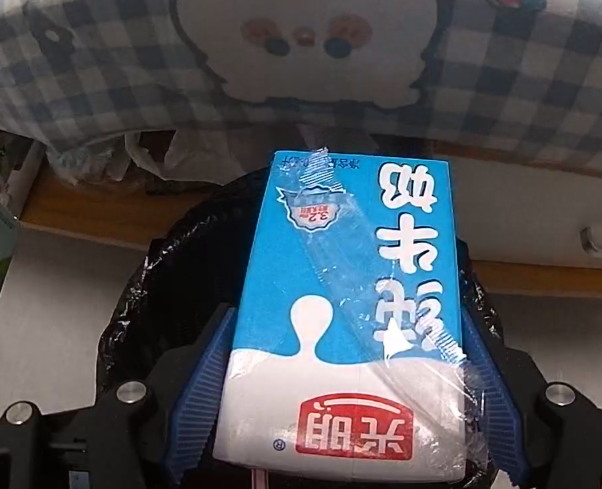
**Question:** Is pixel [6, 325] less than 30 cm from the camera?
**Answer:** No

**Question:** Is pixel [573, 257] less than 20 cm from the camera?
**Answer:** No

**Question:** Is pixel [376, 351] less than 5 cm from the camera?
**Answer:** No

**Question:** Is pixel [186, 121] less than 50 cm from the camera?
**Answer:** Yes

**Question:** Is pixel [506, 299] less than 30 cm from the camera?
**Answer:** No

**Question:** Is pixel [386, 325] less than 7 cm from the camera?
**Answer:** No

